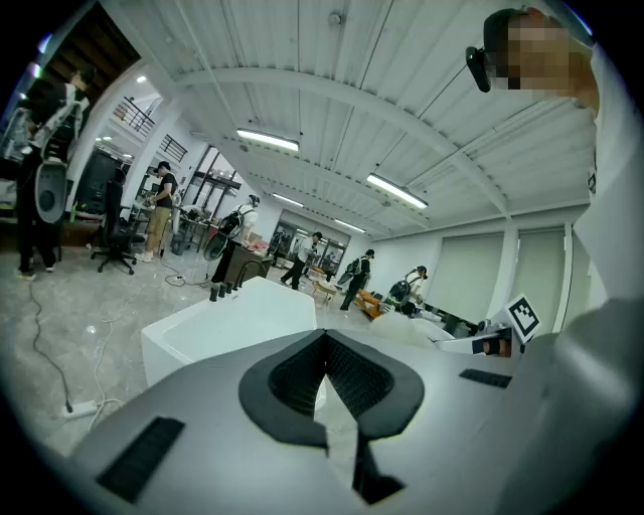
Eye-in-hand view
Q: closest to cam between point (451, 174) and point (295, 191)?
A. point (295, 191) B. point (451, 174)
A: B
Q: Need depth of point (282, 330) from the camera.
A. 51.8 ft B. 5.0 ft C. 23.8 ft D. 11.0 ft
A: B
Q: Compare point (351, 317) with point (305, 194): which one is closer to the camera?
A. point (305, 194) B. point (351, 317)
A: B
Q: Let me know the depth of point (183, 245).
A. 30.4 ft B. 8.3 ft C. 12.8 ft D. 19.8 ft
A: B
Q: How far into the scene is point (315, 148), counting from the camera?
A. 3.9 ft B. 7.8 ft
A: B
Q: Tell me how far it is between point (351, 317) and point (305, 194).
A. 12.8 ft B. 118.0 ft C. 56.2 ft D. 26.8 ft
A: A
